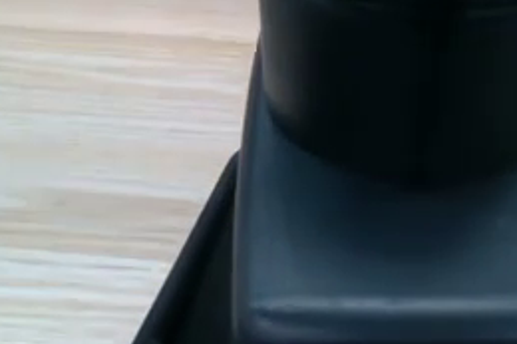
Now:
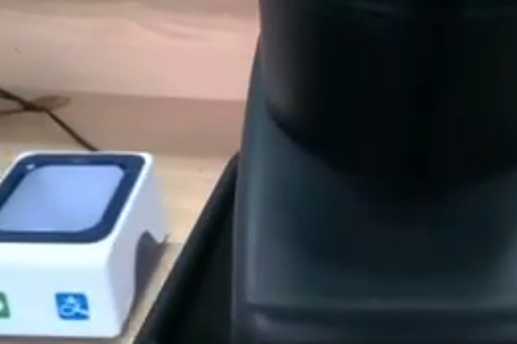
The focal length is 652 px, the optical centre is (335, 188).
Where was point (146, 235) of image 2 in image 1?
out of view
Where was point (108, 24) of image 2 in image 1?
out of view
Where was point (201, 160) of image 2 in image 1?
out of view
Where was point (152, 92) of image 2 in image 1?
out of view
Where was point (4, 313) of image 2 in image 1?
out of view
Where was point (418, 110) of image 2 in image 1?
on the gripper
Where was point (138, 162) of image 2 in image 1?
out of view
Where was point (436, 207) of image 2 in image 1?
on the gripper
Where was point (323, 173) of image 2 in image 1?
on the gripper
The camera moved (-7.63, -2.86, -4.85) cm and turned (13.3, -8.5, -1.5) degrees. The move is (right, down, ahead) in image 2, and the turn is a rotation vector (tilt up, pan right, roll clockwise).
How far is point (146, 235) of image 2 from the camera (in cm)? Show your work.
Same point in image 1: out of view, so can't triangulate
Estimated depth ≈ 40.9 cm
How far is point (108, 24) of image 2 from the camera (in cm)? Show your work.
Same point in image 1: out of view, so can't triangulate
Estimated depth ≈ 66.9 cm
